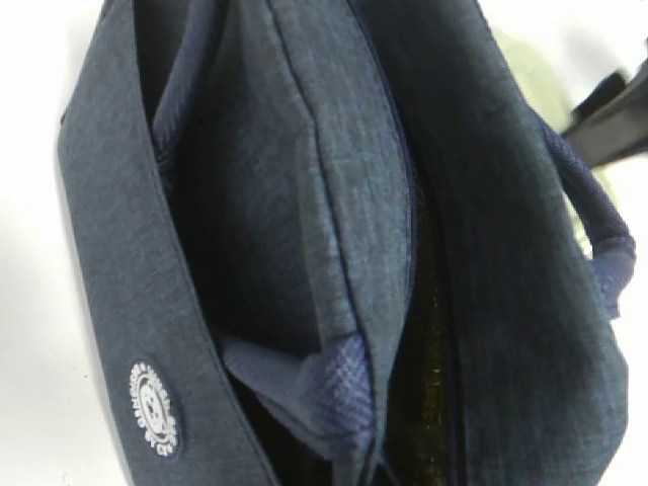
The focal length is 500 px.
Estimate the camera's range to the surface at [586, 93]. Report lengths in centimetres. Round it.
Answer: 47
Guess how far the surface at [29, 131] is from the lens. Report lengths in centimetres. Round it.
Answer: 29
Is the surface at [37, 123] less than 40cm from the camera?
Answer: yes
Of the two, the surface at [568, 67] and the surface at [76, 62], which is closest to the camera?
Answer: surface at [76, 62]
I need to know: is the surface at [27, 193] over 40cm from the camera?
Answer: no
